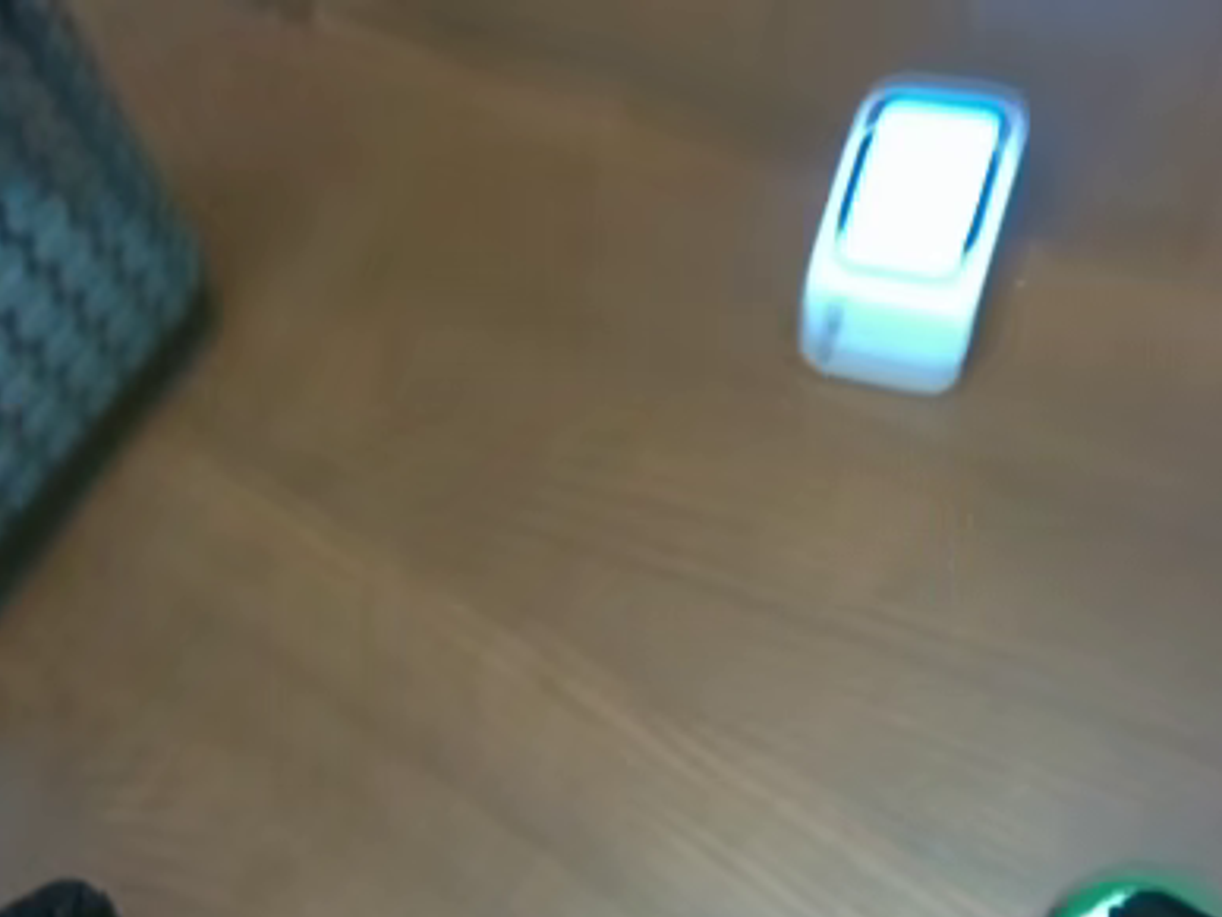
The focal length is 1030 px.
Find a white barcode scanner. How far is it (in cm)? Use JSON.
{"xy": [936, 130], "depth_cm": 53.1}
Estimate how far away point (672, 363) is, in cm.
60.5
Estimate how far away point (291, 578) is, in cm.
58.1
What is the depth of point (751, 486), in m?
0.552
